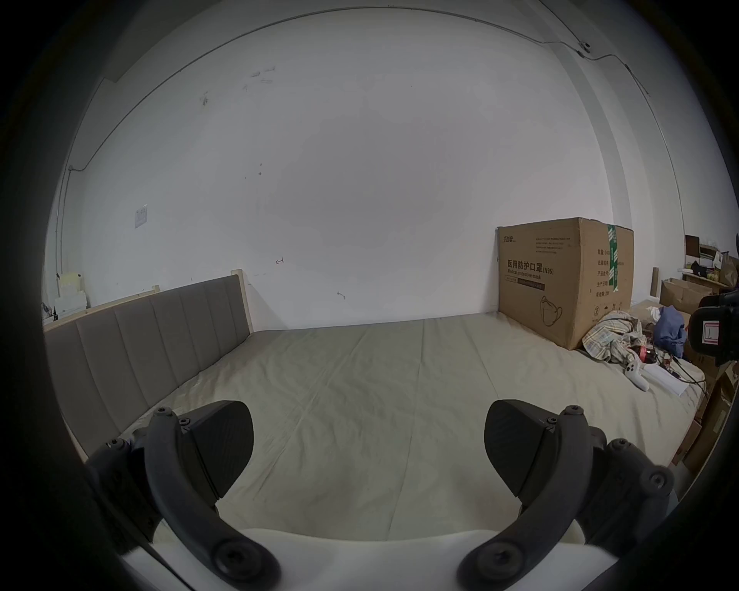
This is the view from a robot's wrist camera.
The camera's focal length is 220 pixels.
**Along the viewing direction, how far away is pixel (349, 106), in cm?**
It's 95 centimeters away.

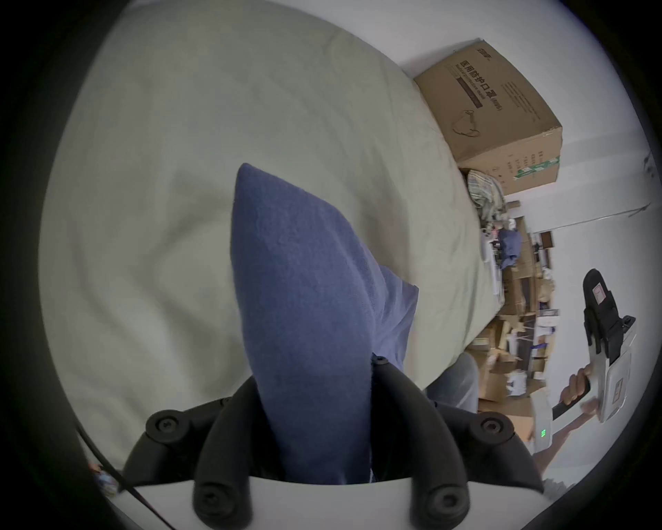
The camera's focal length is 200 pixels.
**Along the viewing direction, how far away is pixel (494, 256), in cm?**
It's 68 centimeters away.

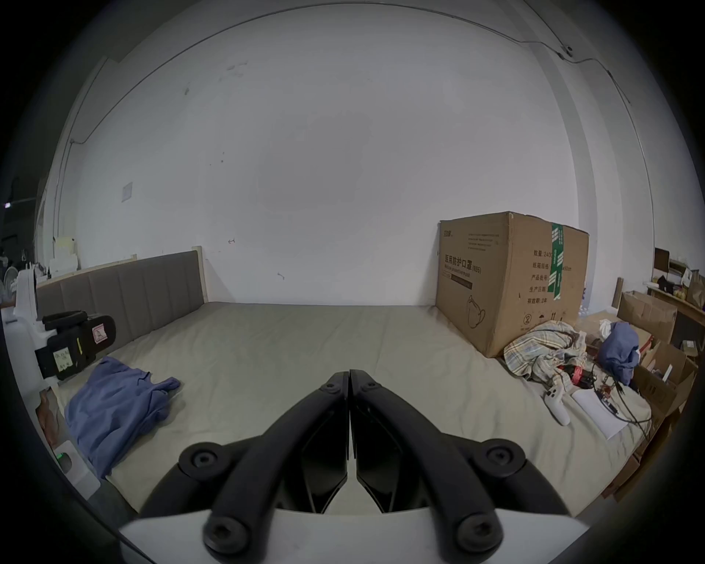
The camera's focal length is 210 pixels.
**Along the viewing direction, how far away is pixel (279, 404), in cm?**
It's 43 centimeters away.

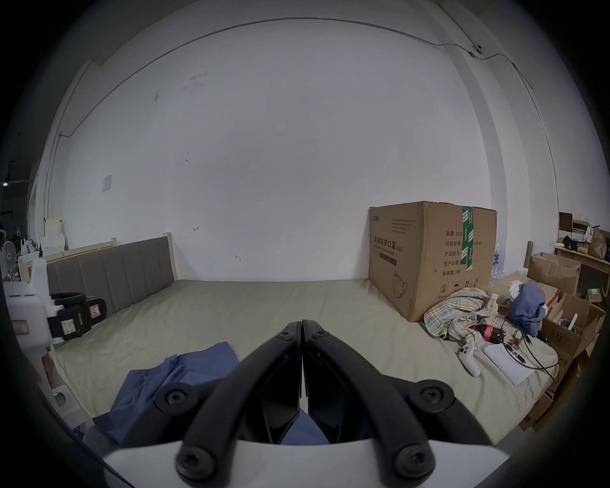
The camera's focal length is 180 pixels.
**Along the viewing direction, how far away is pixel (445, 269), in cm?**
It's 59 centimeters away.

